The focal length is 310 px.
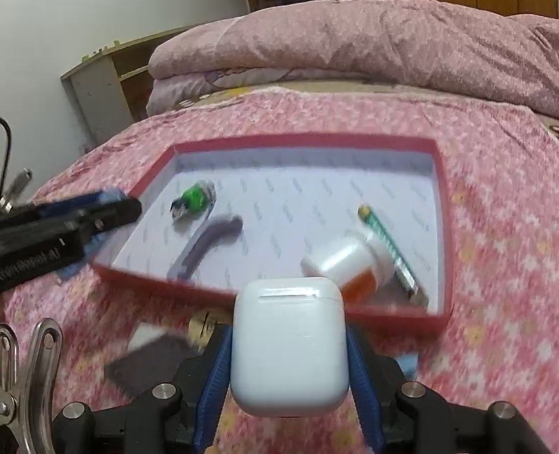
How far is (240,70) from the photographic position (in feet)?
2.439

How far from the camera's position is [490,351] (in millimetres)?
141

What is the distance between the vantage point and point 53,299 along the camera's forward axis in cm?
25.6

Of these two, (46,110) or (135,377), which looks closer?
(135,377)

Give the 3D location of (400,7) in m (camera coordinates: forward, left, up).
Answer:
(0.625, -0.302, 0.578)

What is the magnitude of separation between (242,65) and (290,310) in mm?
772

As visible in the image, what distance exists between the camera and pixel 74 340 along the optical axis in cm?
21.5

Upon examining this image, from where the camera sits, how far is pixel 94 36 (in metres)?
1.319

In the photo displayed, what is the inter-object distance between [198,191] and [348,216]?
132 mm

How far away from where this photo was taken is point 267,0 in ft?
8.651

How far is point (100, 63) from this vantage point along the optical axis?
115.5 centimetres

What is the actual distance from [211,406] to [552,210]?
0.971 ft

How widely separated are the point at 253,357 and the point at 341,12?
79.4cm

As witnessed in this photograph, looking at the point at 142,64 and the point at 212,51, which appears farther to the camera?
the point at 142,64

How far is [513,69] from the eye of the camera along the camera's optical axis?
0.432 m

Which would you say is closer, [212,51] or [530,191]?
[530,191]

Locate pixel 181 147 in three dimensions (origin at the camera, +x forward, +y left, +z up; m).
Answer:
(0.336, 0.111, 0.091)

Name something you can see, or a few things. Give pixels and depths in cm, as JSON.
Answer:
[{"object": "white earbud case", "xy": [289, 346], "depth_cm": 10.2}, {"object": "floral bedspread", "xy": [545, 316], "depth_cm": 13.3}]
